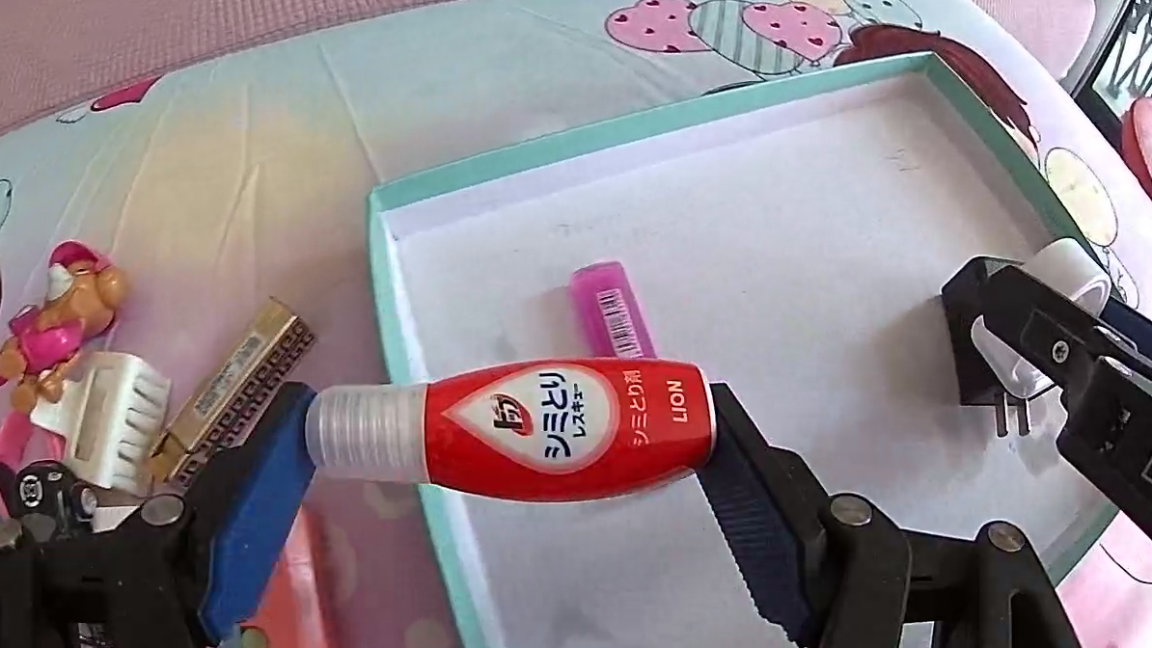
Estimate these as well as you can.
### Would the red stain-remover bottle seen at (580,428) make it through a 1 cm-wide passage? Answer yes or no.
No

